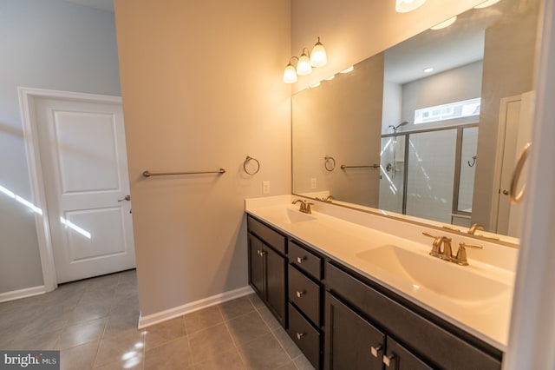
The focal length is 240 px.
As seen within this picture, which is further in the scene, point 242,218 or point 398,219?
point 242,218

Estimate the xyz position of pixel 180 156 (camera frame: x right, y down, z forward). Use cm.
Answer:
(-79, -23, 195)

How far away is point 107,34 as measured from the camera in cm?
250

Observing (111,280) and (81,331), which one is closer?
(81,331)

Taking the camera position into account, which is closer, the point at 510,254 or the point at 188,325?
the point at 510,254

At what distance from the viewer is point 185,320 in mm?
2000

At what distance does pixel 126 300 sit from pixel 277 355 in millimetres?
1601

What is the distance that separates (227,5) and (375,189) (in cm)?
195

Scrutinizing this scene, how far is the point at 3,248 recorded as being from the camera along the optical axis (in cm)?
225

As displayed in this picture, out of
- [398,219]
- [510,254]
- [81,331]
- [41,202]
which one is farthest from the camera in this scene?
[41,202]

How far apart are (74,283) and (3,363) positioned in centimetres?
113

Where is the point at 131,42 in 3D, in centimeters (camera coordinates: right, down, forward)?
(-106, -103, 172)

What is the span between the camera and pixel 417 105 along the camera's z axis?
4.52 feet

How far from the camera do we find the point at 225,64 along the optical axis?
2053mm

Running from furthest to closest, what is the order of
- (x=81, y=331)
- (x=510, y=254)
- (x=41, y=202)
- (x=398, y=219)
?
(x=41, y=202) > (x=81, y=331) > (x=398, y=219) > (x=510, y=254)

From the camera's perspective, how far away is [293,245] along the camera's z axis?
1.57 m

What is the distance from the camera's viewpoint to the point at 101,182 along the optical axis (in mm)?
2658

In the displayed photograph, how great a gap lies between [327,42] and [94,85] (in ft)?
7.81

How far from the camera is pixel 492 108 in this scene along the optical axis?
108 cm

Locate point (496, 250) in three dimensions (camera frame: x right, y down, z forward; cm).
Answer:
(97, 29, 106)

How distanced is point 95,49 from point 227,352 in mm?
3103

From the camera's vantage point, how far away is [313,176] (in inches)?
89.0

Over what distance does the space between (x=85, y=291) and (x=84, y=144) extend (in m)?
1.53
